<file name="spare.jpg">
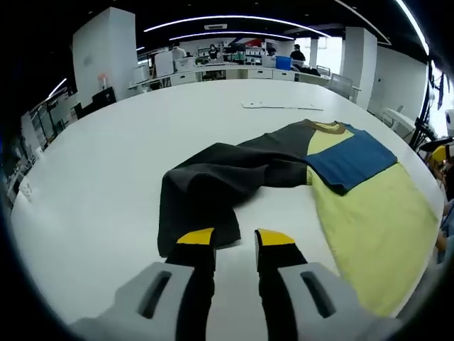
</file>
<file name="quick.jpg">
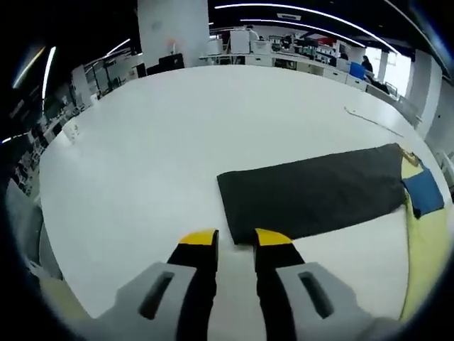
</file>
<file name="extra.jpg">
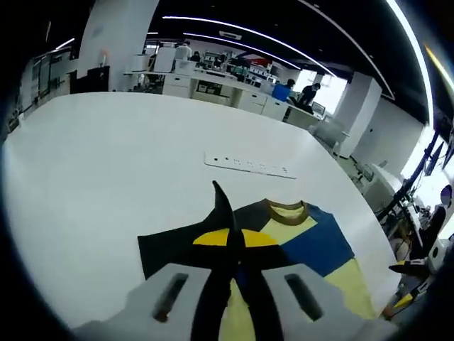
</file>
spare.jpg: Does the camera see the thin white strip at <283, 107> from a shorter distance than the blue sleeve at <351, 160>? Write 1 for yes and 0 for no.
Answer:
0
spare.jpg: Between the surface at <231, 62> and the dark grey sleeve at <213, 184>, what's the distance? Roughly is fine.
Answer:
574 cm
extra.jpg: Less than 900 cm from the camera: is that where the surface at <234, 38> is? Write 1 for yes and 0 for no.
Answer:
1
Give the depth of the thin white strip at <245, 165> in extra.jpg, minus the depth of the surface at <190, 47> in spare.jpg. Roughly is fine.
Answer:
-387 cm
